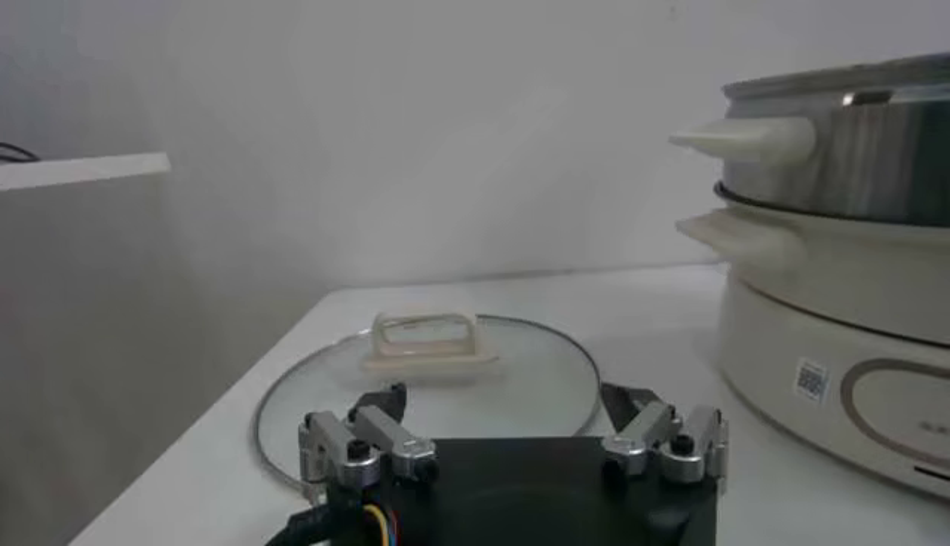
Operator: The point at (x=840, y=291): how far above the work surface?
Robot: about 10.7 cm
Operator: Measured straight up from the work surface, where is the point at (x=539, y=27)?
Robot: about 31.8 cm
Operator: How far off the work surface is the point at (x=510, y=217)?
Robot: about 8.7 cm
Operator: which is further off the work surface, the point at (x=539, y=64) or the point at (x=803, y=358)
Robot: the point at (x=539, y=64)
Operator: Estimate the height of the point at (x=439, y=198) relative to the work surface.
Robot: about 12.1 cm
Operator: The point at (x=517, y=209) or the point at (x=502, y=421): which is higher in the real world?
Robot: the point at (x=517, y=209)
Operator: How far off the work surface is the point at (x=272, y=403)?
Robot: about 0.0 cm
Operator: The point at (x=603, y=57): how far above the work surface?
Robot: about 27.7 cm
